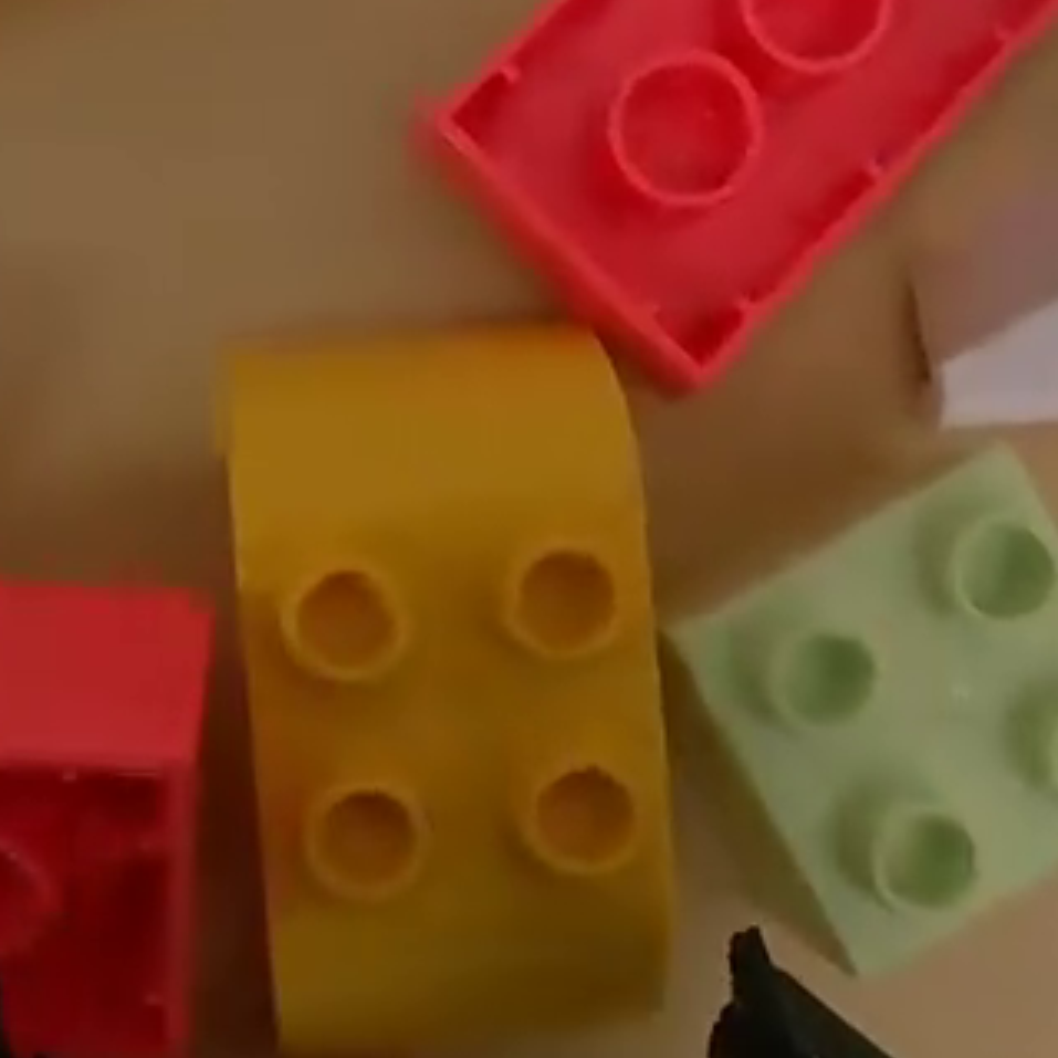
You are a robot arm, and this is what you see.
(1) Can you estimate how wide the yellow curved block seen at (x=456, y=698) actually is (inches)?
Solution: 1.2 in.
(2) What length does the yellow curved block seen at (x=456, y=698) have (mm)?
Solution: 57 mm.
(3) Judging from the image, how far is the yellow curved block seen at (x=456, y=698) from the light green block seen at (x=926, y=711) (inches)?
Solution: 1.5 in.
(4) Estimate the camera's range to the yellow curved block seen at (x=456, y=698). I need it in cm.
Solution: 9.8 cm.
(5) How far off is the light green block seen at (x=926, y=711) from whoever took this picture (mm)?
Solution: 101 mm.
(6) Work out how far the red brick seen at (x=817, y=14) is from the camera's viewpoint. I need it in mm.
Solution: 112 mm.
